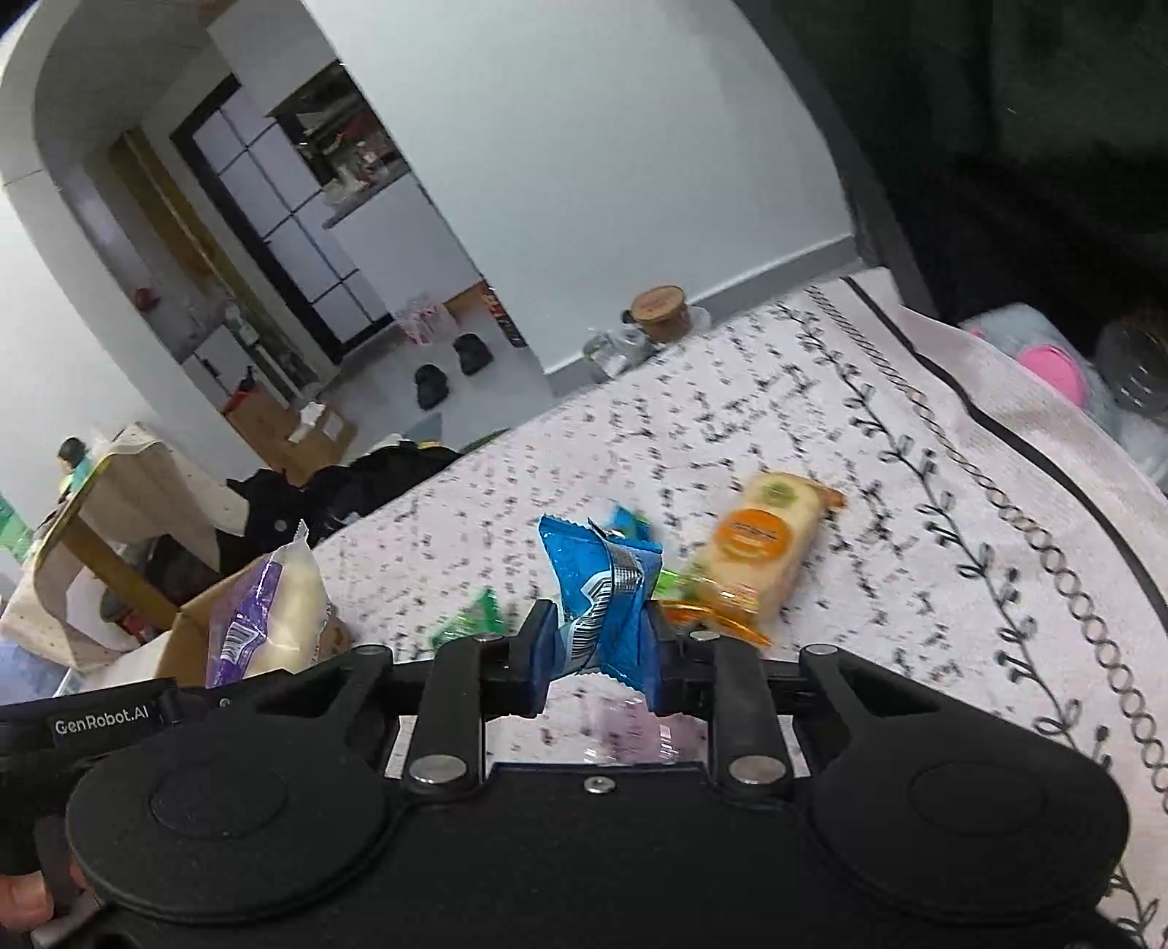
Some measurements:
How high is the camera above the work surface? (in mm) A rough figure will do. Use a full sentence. The camera is 219 mm above the work surface.
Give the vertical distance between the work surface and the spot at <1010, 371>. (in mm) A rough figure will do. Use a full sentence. The spot at <1010, 371> is 31 mm above the work surface.
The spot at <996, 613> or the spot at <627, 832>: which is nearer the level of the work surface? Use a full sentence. The one that's lower is the spot at <996, 613>.
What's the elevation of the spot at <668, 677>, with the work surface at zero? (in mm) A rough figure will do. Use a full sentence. Relative to the work surface, the height of the spot at <668, 677> is 135 mm.
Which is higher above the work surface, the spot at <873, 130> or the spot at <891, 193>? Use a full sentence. Of the spot at <873, 130> and the spot at <891, 193>, the spot at <873, 130> is higher.
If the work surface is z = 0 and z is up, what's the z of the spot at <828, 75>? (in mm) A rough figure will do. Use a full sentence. Relative to the work surface, the height of the spot at <828, 75> is 160 mm.
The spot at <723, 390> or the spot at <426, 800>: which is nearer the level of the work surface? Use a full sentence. Of the spot at <723, 390> and the spot at <426, 800>, the spot at <723, 390> is lower.
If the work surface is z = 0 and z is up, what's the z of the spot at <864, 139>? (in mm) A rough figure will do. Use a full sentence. Measured up from the work surface, the spot at <864, 139> is at 124 mm.
